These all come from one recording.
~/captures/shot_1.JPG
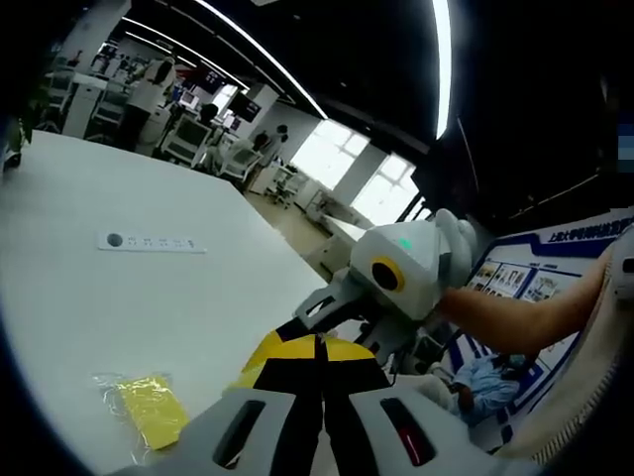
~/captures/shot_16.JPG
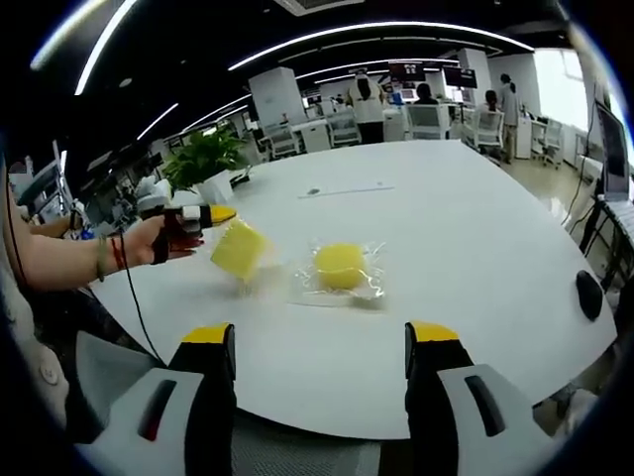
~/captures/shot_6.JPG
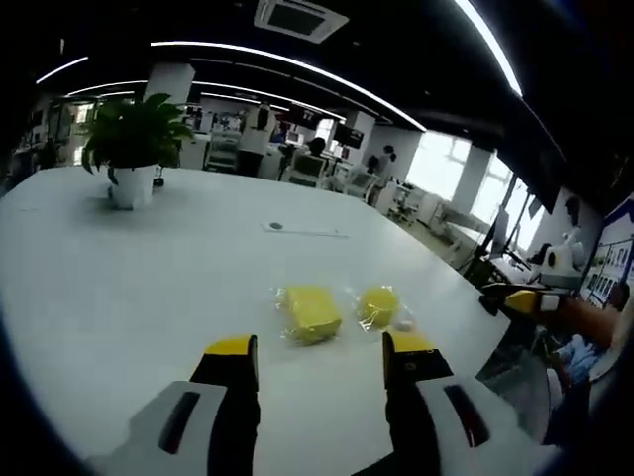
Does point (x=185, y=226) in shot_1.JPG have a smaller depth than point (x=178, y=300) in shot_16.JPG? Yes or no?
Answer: no
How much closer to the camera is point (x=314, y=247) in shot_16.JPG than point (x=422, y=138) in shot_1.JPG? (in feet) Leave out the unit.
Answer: 10.1
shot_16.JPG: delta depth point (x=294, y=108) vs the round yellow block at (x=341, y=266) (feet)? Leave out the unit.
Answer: 15.2
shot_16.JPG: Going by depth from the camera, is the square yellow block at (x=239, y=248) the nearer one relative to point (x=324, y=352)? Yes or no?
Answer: no
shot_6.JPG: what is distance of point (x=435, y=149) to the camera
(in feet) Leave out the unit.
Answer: 15.8
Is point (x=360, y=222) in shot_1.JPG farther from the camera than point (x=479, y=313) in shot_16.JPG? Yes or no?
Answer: yes
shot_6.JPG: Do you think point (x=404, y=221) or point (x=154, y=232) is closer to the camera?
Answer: point (x=154, y=232)
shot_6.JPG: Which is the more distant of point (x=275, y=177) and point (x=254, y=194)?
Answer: point (x=275, y=177)
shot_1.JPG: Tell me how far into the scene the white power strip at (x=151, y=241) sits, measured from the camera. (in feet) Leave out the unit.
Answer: 1.2
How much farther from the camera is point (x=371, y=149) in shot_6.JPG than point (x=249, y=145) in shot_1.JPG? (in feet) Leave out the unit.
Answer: 13.2
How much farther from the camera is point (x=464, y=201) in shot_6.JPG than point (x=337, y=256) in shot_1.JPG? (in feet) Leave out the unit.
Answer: 3.2
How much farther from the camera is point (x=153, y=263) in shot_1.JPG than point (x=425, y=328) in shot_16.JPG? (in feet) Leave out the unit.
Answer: 0.8
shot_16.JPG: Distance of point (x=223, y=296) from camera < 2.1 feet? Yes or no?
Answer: yes
